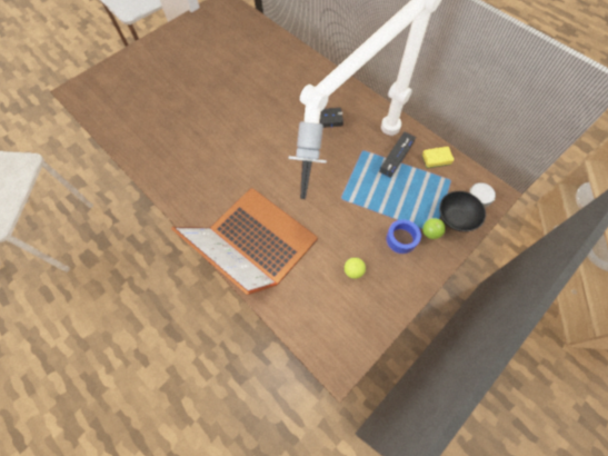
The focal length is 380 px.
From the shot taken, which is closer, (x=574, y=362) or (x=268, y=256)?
(x=268, y=256)

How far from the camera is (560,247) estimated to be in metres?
1.028

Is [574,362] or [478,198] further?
[574,362]

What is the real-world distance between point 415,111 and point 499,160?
17.25 inches

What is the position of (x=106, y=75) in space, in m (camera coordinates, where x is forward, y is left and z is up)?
(1.603, 0.837, 0.646)

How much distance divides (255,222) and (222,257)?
0.675 feet

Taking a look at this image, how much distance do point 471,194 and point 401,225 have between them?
0.865ft

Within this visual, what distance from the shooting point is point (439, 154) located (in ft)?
4.447

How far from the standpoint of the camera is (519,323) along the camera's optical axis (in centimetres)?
82.3

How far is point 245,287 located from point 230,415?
3.173 feet

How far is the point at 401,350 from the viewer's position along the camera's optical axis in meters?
1.793

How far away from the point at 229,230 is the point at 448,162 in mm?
815

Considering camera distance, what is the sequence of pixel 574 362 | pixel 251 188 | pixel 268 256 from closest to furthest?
1. pixel 268 256
2. pixel 251 188
3. pixel 574 362

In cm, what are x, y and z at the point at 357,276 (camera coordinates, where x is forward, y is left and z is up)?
(116.1, -16.4, -14.9)

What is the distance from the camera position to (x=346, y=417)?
1.683 m

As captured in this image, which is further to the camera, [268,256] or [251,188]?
[251,188]

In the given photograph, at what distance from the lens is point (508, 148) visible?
1496 millimetres

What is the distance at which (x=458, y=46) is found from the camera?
1.358 m

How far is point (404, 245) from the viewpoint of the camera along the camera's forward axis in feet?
3.915

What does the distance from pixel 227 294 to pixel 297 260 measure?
835 mm

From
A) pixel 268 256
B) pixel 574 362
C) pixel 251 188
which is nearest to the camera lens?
pixel 268 256

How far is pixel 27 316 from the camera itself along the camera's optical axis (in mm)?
1913

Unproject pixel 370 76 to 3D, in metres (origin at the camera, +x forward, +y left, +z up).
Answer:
(1.812, -0.322, 0.735)
